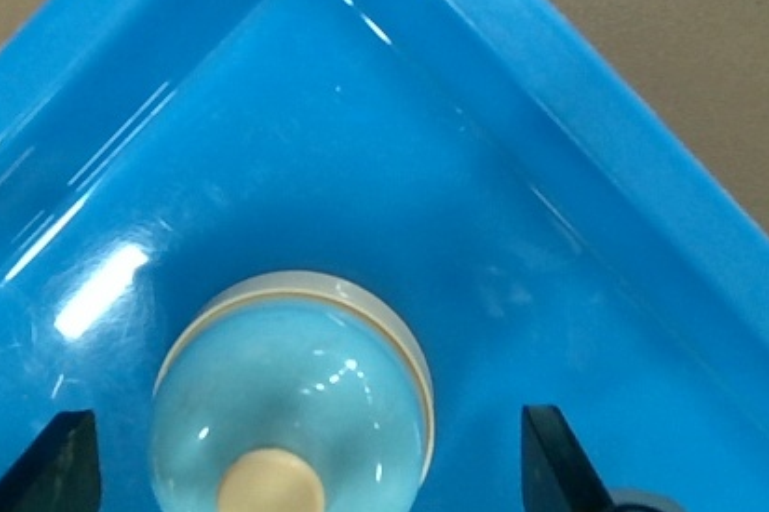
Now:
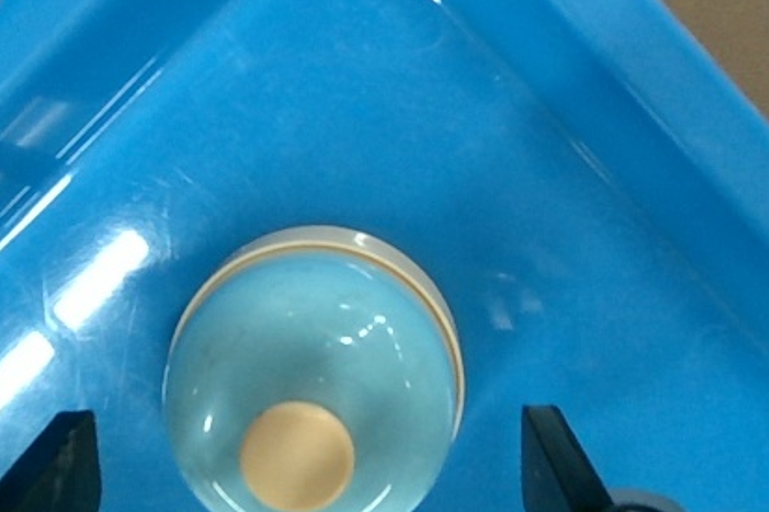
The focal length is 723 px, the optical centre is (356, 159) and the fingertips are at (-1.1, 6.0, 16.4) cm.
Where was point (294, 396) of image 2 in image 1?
[267, 442]
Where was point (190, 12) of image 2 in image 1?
[170, 70]
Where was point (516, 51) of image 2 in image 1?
[477, 104]
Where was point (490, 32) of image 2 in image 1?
[453, 86]
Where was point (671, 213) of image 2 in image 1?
[622, 251]
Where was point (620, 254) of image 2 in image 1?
[579, 286]
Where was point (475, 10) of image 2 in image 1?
[438, 66]
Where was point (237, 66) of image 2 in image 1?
[215, 119]
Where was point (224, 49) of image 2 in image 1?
[203, 103]
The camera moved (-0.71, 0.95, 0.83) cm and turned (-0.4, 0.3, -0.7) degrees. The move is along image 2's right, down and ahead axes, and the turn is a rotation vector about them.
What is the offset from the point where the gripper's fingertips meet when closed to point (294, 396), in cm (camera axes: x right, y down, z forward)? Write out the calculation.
In image 1: (267, 442)
Lens distortion: small
Without the rotation = (267, 442) rotated by (0.4, -0.3, 0.7) degrees = (260, 435)
Disparity in y = 435 - 396 = 39 px
Pixels from centre = 435 - 159 = 276 px
Depth = (focal length · move down - pixels from centre · move ahead) / disparity = (723 · 0.95 - 276 · 0.83) / 39 = (686.85 - 229.08) / 39 = 457.77 / 39 = 11.7 cm
Right of the camera = (x - centre x) · depth / focal length = (294 - 356) · 11.7 / 723 = -1.0 cm
Down from the camera = (y - centre y) · depth / focal length = (396 - 159) · 11.7 / 723 = 3.8 cm
From the fingertips = (right, down, depth) - fingertips = (-1.0, 3.8, 11.7) - (-1.1, 6.0, 16.4) = (0.1, -2.2, -4.7) cm
Is that point where the fingertips would close? no
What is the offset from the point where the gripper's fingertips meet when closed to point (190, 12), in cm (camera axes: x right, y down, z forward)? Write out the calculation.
In image 1: (170, 70)
Lens distortion: small
Without the rotation = (170, 70) rotated by (0.4, -0.3, 0.7) degrees = (167, 62)
Disparity in y = 62 - 12 = 50 px
Pixels from centre = 62 - 159 = -97 px
Depth = (focal length · move down - pixels from centre · move ahead) / disparity = (723 · 0.95 - (-97) · 0.83) / 50 = (686.85 - (-80.51)) / 50 = 767.36 / 50 = 15.3 cm
Right of the camera = (x - centre x) · depth / focal length = (190 - 356) · 15.3 / 723 = -3.5 cm
Down from the camera = (y - centre y) · depth / focal length = (12 - 159) · 15.3 / 723 = -3.1 cm
From the fingertips = (right, down, depth) - fingertips = (-3.5, -3.1, 15.3) - (-1.1, 6.0, 16.4) = (-2.4, -9.1, -1.1) cm
Is that point where the fingertips would close? no
